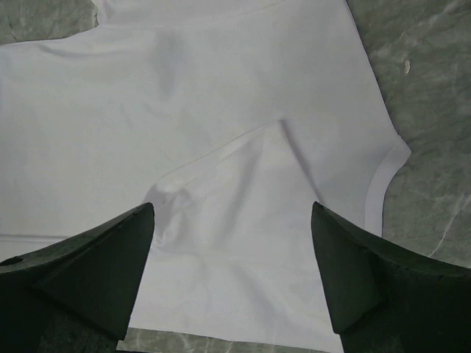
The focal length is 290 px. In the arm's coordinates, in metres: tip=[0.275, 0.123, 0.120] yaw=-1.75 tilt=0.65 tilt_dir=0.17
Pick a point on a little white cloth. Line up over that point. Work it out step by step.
Little white cloth: pixel (231, 273)
Spot straight below the gripper: (268, 163)
Gap right in the picture: about -0.035 m
Gap up in the picture: about -0.116 m
Picture right, in the arm's axes = (cos(yaw), sin(yaw)) = (cos(-1.75), sin(-1.75)) = (-0.178, -0.984)
Picture up, in the arm's axes = (-sin(yaw), cos(yaw)) = (0.984, -0.178)
Move = gap right * picture right + gap up * picture up = -0.035 * (-0.178, -0.984) + (-0.116) * (0.984, -0.178) = (-0.108, 0.055) m
Target = tip + move = (0.275, 0.123) + (-0.108, 0.055) = (0.167, 0.178) m
Distance to move = sqrt((-0.108)^2 + 0.055^2) = 0.121 m
Already lined up (within 0.02 m)? 0.121 >= 0.02, so no
